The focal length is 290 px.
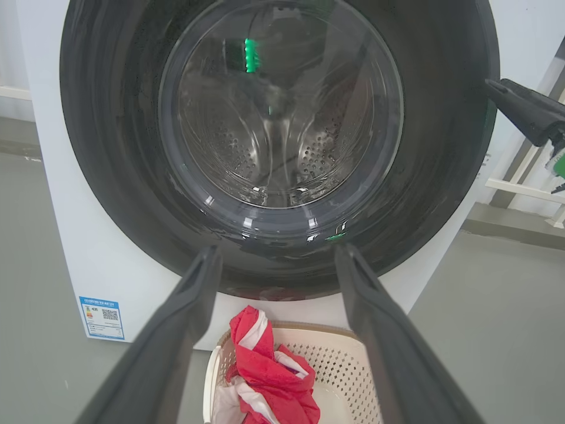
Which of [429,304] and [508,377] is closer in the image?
[508,377]

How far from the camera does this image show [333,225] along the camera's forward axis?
431mm

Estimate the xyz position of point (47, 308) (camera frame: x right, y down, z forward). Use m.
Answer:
(-0.515, 0.213, 0.599)

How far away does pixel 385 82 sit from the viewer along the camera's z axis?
34.0cm

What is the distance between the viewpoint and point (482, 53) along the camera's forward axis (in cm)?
29.2

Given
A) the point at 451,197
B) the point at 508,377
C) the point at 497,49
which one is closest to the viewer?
the point at 497,49

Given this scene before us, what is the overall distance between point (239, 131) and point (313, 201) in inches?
5.81

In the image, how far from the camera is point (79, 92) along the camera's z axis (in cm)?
30.0

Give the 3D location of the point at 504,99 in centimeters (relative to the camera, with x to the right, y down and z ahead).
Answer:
(21.1, -10.7, 27.4)

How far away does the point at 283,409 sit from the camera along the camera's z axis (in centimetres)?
37.4

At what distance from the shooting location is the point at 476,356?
717 millimetres

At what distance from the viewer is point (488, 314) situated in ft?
2.888

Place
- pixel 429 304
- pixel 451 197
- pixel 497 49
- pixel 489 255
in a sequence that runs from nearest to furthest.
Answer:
pixel 497 49
pixel 451 197
pixel 429 304
pixel 489 255

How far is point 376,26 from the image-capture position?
30.4cm

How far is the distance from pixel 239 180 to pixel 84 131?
20.0cm

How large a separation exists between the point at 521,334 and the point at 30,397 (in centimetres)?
120.9

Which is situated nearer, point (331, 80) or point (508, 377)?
point (331, 80)

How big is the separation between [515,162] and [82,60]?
1.732 m

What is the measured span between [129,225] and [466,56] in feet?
1.448

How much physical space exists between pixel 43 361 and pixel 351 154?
0.660m

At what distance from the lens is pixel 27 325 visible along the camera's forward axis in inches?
21.88

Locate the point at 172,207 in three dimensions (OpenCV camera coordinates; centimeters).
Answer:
(-14.9, -0.5, 38.9)

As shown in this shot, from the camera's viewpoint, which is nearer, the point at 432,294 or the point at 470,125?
the point at 470,125
